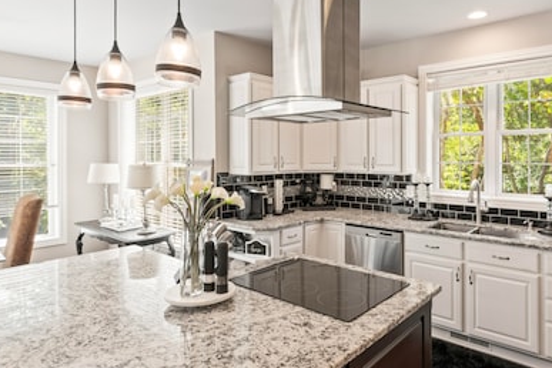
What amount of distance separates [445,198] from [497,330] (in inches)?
51.0

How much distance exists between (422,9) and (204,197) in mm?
2504

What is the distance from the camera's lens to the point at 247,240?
11.8 feet

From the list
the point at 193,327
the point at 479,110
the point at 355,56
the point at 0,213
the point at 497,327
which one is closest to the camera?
the point at 193,327

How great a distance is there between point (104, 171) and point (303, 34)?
3494 millimetres

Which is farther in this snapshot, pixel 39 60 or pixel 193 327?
pixel 39 60

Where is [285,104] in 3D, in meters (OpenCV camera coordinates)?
(0.06, -0.38, 1.83)

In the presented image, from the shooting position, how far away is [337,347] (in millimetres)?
1175

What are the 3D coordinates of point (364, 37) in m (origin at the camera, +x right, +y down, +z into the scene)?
(0.92, -1.49, 3.74)

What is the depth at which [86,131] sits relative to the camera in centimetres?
529

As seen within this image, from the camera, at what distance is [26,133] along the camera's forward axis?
4985 millimetres

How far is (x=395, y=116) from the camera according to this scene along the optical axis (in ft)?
11.7

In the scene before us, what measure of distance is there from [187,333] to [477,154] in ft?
10.3

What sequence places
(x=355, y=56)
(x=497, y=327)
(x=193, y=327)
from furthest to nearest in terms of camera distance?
(x=497, y=327), (x=355, y=56), (x=193, y=327)

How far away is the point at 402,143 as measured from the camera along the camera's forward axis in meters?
3.60

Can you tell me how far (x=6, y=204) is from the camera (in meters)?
4.87

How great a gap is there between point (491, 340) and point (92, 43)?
4.71m

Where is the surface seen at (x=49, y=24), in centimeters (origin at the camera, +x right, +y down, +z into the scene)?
(-203, -146, 375)

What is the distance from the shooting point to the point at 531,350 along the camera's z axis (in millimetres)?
2485

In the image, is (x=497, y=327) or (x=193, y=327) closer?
(x=193, y=327)

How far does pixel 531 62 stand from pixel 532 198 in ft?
3.84

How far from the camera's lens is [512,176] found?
3205 mm
